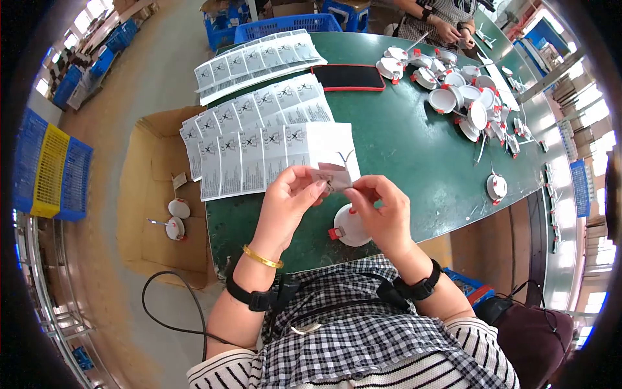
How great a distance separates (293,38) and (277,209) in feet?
1.475

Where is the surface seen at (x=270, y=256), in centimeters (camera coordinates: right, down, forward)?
(-6.3, 8.2, 25.1)

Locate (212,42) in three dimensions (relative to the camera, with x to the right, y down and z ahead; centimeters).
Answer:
(-94.3, -137.2, 119.4)

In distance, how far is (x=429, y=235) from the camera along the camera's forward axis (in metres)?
0.350

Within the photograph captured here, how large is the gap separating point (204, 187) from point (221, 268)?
5.90 inches

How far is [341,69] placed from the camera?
77.9 centimetres

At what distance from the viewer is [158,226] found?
1.574 ft

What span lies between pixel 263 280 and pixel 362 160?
0.884ft

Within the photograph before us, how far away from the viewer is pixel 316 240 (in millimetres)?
338

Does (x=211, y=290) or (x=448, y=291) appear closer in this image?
(x=448, y=291)

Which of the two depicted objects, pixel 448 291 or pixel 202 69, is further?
pixel 202 69

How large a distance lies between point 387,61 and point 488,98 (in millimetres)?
308

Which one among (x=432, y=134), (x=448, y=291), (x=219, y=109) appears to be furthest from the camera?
(x=432, y=134)

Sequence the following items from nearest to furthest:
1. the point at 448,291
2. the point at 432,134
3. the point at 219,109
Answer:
the point at 448,291
the point at 219,109
the point at 432,134

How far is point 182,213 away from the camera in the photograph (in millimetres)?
479

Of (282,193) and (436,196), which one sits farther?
(436,196)

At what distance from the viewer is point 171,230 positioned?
458 millimetres

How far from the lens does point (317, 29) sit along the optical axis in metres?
1.038

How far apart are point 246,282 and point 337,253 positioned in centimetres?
15.9

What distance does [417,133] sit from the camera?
0.393 metres

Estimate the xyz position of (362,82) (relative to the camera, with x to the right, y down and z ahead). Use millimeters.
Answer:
(206, -519, 796)

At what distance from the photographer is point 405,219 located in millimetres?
238

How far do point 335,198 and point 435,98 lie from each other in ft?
1.190
